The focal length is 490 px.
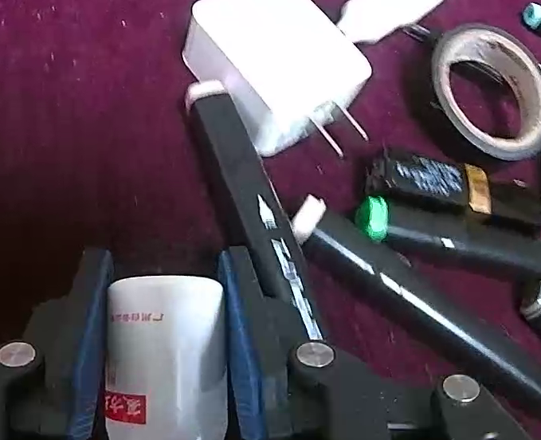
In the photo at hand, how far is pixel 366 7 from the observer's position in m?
0.182

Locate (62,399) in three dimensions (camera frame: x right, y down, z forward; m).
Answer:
(-0.032, 0.031, 0.071)

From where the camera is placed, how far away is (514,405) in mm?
145

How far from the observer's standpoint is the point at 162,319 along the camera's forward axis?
0.099 metres

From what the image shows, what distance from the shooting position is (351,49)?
0.157 meters

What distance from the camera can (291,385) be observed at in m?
0.082

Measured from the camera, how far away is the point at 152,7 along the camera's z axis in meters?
0.167

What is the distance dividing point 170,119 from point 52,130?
0.037 meters

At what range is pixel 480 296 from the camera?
162 millimetres

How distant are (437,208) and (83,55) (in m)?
0.127

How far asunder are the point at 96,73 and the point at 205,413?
11.1cm

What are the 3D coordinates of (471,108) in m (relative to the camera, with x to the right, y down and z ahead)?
(0.089, -0.043, 0.197)

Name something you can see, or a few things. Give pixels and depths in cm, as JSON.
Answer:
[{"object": "small glue bottle", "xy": [166, 375], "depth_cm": 9.8}]

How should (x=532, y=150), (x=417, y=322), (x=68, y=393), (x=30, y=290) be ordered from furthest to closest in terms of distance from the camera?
(x=532, y=150)
(x=417, y=322)
(x=30, y=290)
(x=68, y=393)

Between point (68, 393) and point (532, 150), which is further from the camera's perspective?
point (532, 150)

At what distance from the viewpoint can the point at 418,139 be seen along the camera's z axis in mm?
181

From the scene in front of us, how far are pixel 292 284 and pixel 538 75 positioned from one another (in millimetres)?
139

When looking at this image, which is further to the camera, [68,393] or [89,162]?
[89,162]
